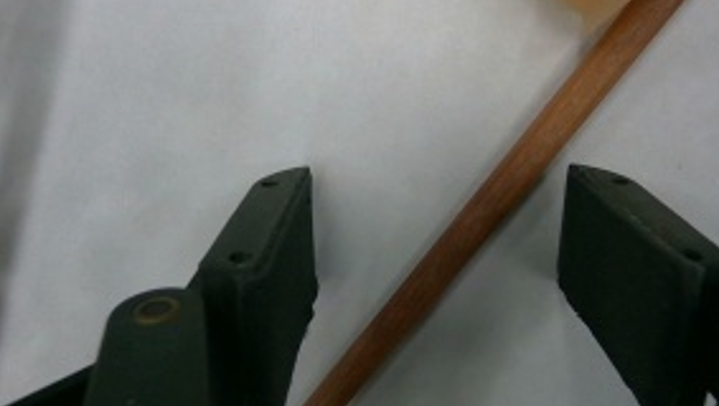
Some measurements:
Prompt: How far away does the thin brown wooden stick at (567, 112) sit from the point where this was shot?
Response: About 10.3 cm

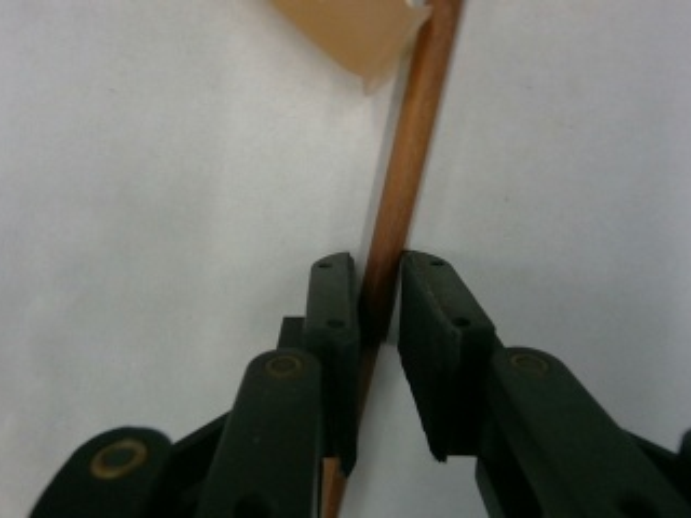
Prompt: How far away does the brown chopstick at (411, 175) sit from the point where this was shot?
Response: About 10.7 cm

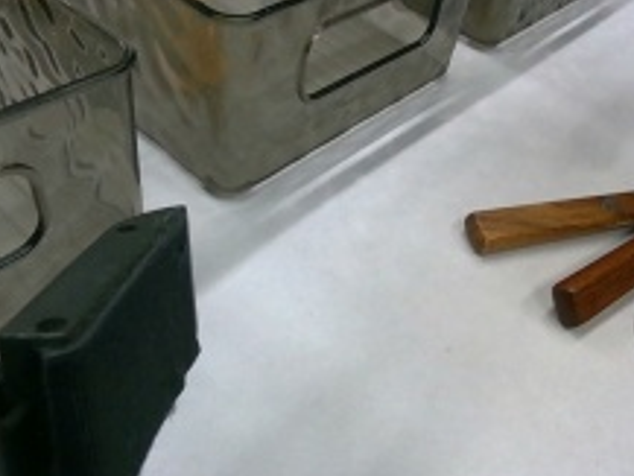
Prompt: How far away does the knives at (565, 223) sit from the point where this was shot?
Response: About 23.9 cm

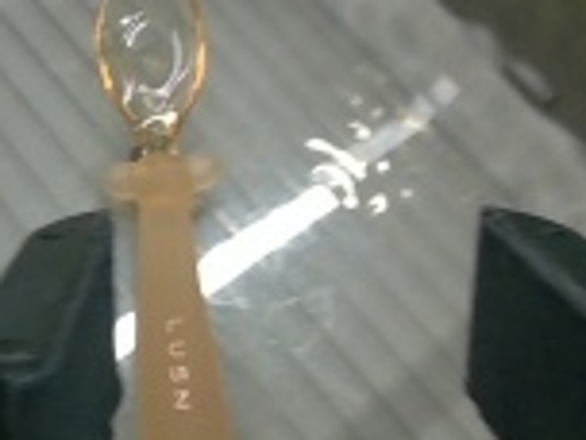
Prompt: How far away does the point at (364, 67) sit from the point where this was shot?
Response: About 23.7 cm

